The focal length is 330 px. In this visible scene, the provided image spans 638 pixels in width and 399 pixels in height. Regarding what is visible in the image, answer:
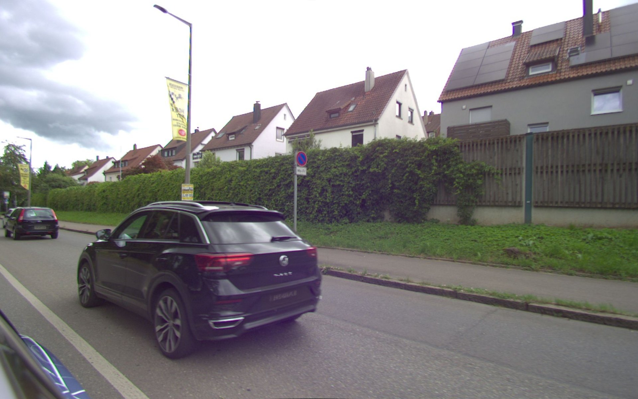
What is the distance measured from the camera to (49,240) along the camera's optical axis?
15.8 metres

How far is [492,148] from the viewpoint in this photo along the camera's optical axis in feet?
32.8

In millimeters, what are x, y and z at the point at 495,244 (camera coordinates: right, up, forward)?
(4715, -1152, 8599)

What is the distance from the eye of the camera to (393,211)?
11957 millimetres

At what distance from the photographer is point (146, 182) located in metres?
25.5

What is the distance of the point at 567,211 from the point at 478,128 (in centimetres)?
1166

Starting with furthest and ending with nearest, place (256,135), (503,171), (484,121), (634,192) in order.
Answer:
(256,135)
(484,121)
(503,171)
(634,192)

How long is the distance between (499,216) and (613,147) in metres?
3.09

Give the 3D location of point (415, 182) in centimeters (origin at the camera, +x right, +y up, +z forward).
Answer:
(356, 56, 1167)

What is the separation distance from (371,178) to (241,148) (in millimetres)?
26288

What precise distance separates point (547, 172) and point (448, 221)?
3067 mm

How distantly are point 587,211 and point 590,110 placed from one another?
11.9m

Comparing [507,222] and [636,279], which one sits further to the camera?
[507,222]

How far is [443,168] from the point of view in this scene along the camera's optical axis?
10989mm

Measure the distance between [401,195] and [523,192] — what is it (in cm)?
364

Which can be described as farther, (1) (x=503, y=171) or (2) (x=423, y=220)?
(2) (x=423, y=220)

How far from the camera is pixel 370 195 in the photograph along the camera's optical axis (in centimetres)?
1250

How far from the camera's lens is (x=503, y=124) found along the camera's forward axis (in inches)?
732

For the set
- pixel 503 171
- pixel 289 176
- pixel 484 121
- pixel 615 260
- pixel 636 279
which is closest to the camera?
pixel 636 279

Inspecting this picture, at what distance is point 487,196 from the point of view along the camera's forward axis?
10092mm

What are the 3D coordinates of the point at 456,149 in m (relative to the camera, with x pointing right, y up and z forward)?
(4.52, 1.52, 10.57)

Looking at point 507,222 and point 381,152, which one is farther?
point 381,152

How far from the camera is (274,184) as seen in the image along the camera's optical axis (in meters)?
15.6
